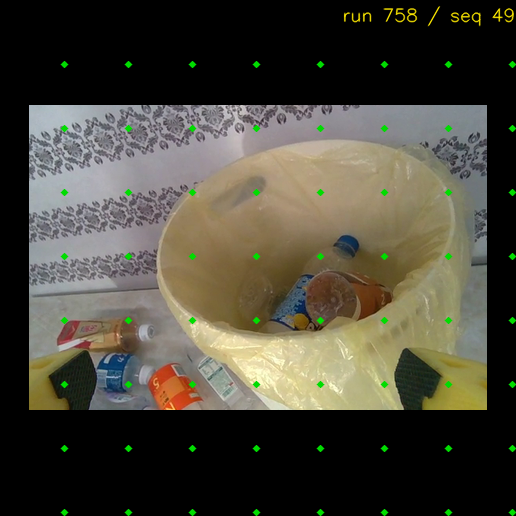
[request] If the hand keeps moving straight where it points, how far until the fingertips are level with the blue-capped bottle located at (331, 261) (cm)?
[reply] 30.9 cm.
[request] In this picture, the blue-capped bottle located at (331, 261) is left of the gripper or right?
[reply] Right.
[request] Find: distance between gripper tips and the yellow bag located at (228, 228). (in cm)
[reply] 31.1 cm.
